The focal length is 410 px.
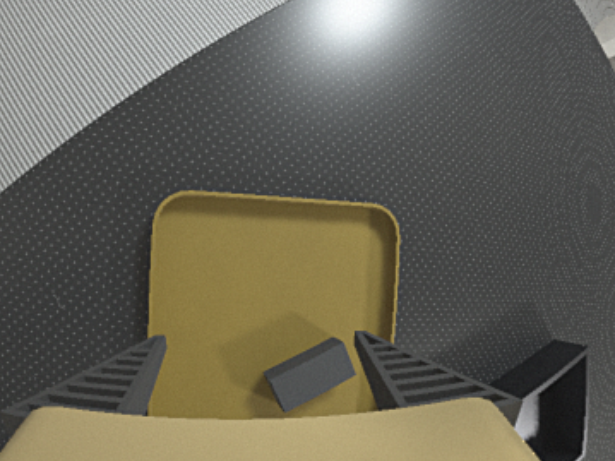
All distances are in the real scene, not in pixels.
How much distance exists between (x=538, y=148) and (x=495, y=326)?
0.833ft

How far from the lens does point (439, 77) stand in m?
0.47

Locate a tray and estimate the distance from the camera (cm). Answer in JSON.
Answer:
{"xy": [264, 299], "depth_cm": 38.3}

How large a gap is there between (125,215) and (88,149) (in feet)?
0.23

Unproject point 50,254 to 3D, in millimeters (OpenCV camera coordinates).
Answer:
(-228, 25, 320)

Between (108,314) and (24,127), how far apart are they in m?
0.95

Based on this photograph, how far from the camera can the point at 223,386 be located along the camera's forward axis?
368 mm

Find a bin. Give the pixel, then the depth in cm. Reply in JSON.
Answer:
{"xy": [555, 407], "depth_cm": 52.7}

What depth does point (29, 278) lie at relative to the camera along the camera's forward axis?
1.024 feet

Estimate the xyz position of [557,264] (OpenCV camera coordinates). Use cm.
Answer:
(36.7, 5.5, 53.1)

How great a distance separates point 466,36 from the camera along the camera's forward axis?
0.49 m

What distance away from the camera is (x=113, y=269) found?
1.114 feet

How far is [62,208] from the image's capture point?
324 mm

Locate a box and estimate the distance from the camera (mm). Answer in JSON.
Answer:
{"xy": [310, 374], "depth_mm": 368}

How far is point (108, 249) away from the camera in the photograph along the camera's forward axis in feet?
1.11

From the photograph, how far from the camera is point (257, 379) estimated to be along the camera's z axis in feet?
1.24
